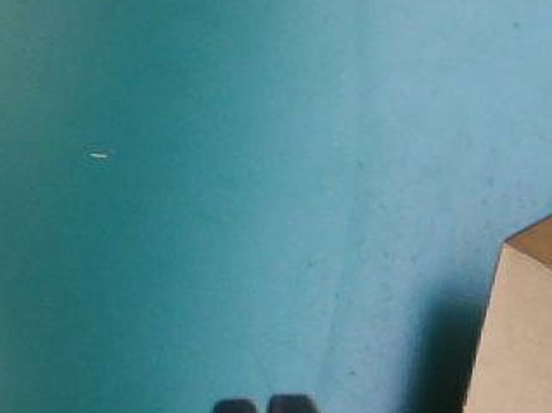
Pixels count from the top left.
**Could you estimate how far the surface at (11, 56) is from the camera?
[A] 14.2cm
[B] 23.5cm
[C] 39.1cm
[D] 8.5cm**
[C] 39.1cm

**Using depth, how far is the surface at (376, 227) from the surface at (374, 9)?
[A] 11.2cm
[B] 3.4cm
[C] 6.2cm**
[A] 11.2cm

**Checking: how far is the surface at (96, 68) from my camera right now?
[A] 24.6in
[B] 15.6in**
[B] 15.6in

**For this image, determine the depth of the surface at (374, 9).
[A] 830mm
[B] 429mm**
[B] 429mm

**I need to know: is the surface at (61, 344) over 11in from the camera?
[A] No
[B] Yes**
[B] Yes

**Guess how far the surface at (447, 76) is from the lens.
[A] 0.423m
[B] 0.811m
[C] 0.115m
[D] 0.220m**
[A] 0.423m

